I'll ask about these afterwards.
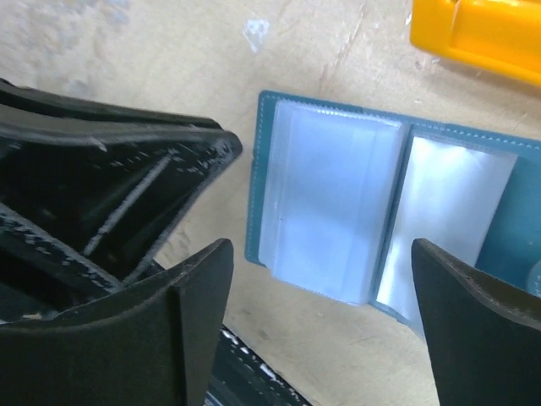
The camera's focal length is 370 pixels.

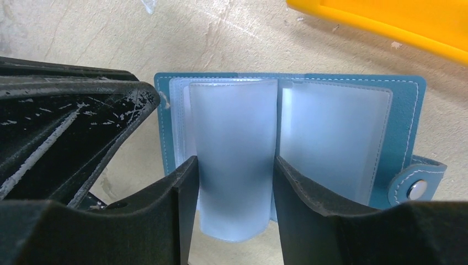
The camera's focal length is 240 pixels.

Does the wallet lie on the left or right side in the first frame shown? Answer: right
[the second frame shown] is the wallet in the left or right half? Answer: right
